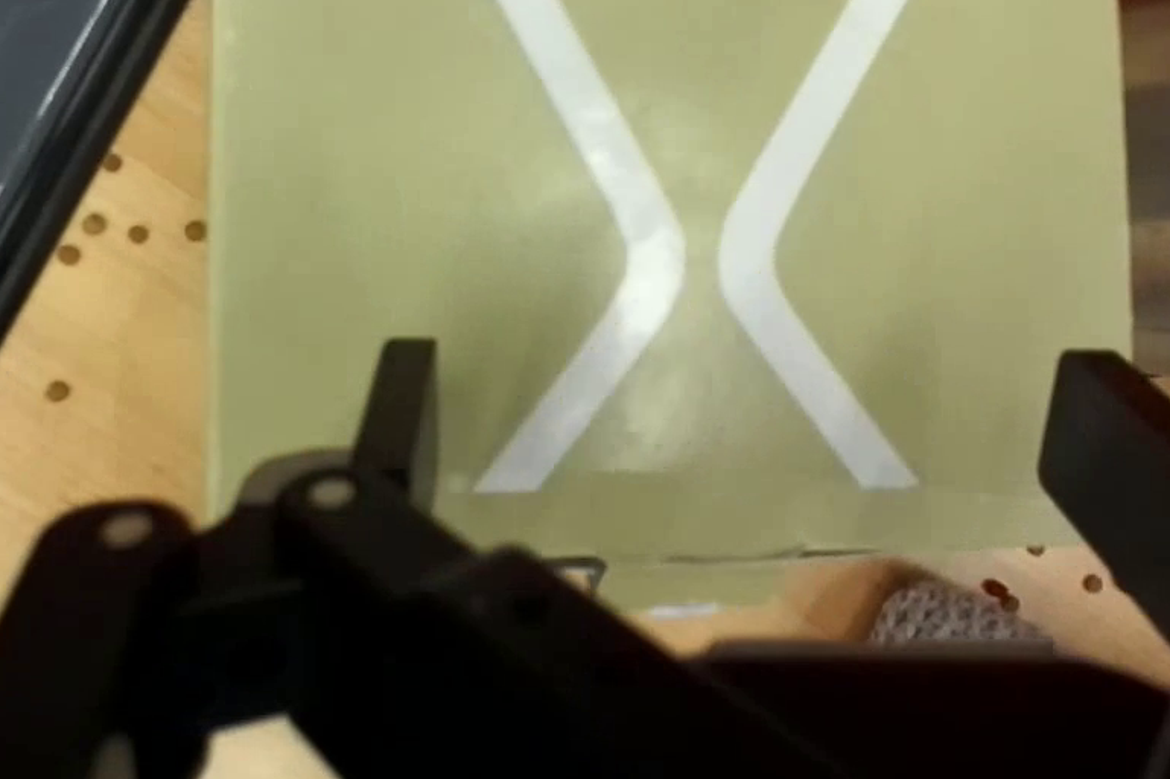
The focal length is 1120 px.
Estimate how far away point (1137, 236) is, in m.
0.30
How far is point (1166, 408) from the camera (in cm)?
13.6
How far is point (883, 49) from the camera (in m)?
0.19
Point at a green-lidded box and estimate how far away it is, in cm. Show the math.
Pixel: (673, 127)
Endpoints: (211, 200), (1127, 273)
Size in the image = sqrt((1127 - 211)^2 + (273 - 200)^2) = 919 px
Real size ≈ 15.9 cm
Distance = focal length * real size / size in the image = 1120 * 15.9 / 919 = 19.4 cm
